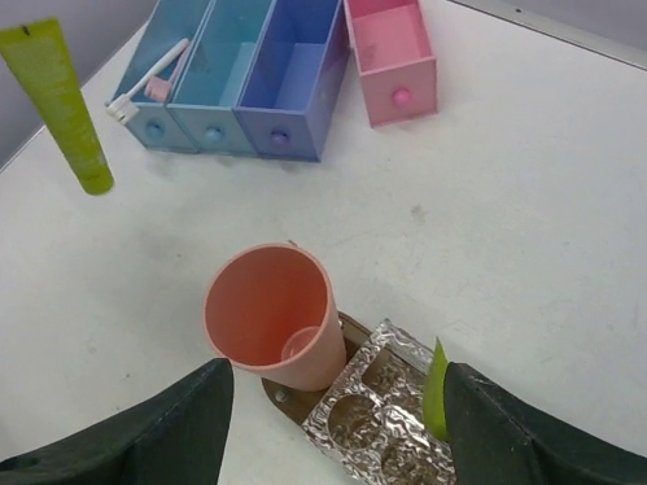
fingertip approach distance the salmon-pink cup @ 272,320: 18.1 centimetres.
L/R offset from the gripper to the salmon-pink cup @ 272,320: Left: 5.7 centimetres.
